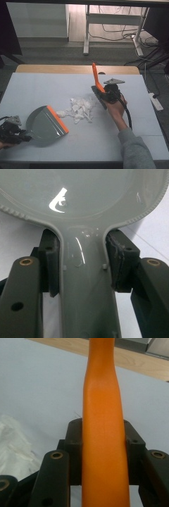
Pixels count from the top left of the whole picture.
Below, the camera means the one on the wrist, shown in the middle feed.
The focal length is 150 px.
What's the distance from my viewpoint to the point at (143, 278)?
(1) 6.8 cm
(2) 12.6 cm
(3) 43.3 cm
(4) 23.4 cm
1
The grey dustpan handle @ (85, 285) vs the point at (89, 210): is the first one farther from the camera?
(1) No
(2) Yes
1
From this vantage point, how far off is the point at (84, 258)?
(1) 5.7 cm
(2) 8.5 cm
2
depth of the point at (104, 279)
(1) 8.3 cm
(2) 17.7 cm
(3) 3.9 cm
1
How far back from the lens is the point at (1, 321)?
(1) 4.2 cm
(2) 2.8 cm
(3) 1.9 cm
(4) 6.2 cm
1
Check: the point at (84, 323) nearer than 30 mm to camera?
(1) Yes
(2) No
2
